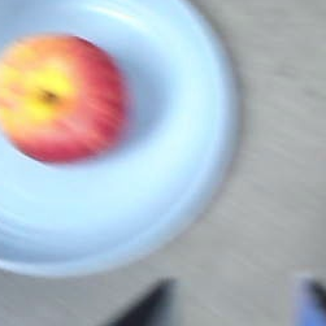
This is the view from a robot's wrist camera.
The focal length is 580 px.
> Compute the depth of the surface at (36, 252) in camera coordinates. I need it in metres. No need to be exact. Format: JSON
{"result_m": 0.36}
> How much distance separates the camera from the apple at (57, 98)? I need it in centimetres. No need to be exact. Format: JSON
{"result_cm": 32}
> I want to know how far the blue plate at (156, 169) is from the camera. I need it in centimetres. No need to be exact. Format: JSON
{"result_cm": 38}
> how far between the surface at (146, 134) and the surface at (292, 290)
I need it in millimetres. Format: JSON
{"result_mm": 138}
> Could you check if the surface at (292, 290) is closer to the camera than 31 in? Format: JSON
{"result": true}
